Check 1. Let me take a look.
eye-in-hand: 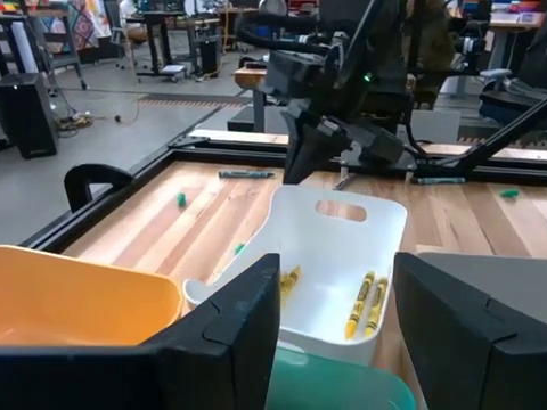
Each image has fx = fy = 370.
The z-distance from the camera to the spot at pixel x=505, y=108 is 2227 millimeters.
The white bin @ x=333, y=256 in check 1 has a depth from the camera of 413 millimeters.
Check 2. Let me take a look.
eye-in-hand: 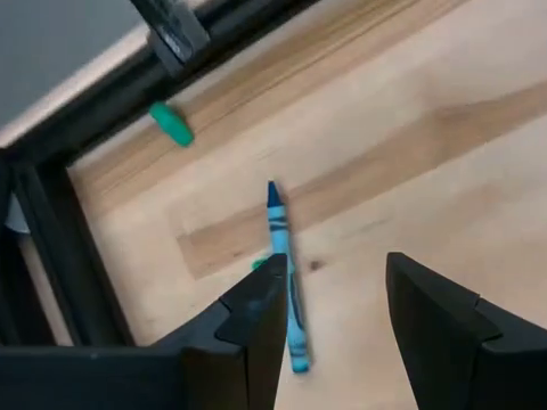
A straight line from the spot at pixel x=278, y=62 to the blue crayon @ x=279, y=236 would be 84 millimeters long.
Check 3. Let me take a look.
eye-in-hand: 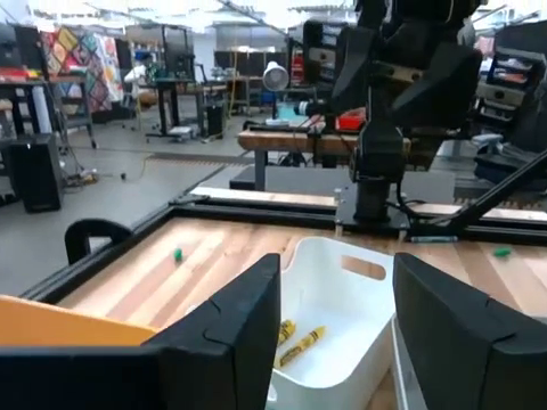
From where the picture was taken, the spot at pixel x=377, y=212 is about 624 millimeters away.
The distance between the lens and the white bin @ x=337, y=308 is 410 millimeters.
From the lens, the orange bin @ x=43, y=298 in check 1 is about 324 millimeters away.
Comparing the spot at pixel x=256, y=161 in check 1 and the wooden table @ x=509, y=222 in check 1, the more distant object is the spot at pixel x=256, y=161 in check 1.
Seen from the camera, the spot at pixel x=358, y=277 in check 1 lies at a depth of 387 millimeters.
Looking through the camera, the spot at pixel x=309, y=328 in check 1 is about 327 millimeters away.
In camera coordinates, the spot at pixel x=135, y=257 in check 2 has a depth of 211 millimeters.
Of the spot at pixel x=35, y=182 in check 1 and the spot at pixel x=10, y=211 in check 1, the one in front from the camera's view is the spot at pixel x=10, y=211 in check 1.
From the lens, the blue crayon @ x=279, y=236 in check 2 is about 176 millimeters away.
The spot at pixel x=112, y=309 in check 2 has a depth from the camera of 209 millimeters.
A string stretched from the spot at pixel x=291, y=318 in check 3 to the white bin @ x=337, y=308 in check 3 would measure 54 millimeters.
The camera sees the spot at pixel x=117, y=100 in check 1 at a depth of 4688 millimeters.
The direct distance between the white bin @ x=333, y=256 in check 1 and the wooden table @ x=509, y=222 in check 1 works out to 261 millimeters.
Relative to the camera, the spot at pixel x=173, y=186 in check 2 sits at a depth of 201 millimeters.
